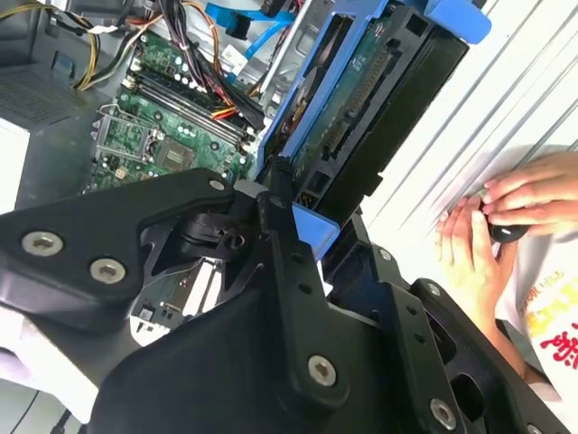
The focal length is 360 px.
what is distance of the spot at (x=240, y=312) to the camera 7.6 cm
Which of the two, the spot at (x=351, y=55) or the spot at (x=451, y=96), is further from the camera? The spot at (x=451, y=96)
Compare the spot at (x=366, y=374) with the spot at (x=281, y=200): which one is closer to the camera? The spot at (x=366, y=374)
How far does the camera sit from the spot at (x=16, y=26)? 37.1 cm
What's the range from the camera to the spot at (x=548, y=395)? 56.1 cm
